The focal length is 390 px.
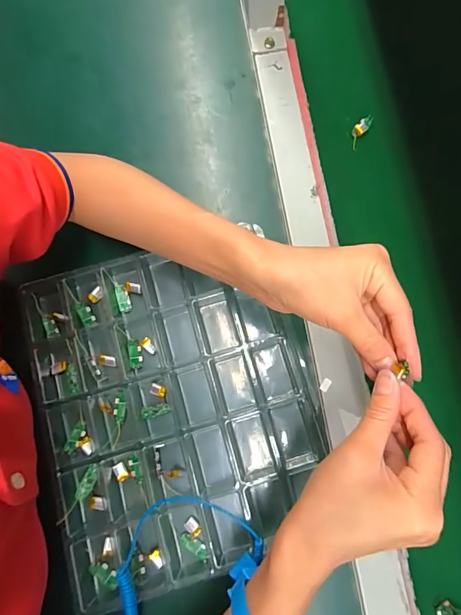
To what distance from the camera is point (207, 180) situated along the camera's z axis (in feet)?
1.392

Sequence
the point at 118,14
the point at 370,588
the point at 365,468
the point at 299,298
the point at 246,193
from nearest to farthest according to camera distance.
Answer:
the point at 365,468 → the point at 299,298 → the point at 370,588 → the point at 246,193 → the point at 118,14

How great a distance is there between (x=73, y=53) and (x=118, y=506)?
49.7 cm

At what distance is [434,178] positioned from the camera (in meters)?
0.583

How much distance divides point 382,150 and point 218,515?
539 millimetres

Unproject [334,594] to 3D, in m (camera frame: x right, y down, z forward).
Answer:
(0.092, 0.251, 0.338)

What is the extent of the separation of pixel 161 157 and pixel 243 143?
0.296 ft

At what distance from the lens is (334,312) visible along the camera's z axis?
0.248 meters

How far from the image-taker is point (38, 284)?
393 mm

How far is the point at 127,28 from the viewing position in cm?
47.3

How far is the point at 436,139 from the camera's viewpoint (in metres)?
0.545

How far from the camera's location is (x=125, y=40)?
0.469m

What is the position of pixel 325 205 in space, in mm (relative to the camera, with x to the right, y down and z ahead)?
(104, -110, 417)

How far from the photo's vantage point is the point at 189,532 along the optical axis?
0.352 m

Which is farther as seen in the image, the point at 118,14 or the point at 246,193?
the point at 118,14

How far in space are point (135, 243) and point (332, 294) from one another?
19.5 cm

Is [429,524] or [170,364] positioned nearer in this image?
[429,524]

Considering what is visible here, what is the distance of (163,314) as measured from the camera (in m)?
0.393

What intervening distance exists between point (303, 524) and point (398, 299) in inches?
5.88

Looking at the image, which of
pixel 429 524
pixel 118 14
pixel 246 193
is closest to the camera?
pixel 429 524

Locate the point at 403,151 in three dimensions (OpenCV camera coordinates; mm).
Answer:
(261, -236, 575)

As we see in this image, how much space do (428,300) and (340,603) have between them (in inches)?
19.75

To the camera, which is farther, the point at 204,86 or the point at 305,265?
the point at 204,86
